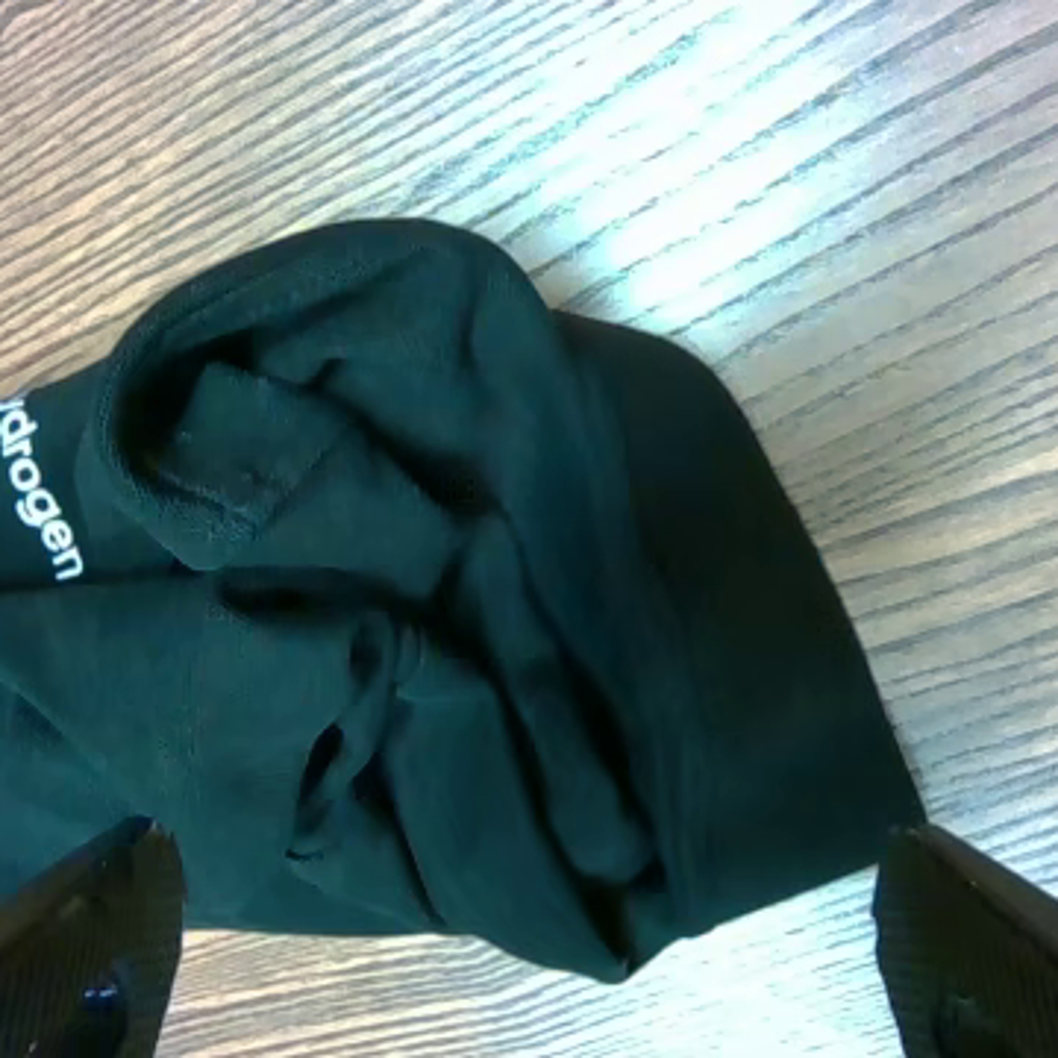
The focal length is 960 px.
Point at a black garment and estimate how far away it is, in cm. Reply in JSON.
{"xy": [354, 592], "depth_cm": 23.3}
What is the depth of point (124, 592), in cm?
24.6
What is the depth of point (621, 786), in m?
0.237
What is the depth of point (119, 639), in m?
0.244
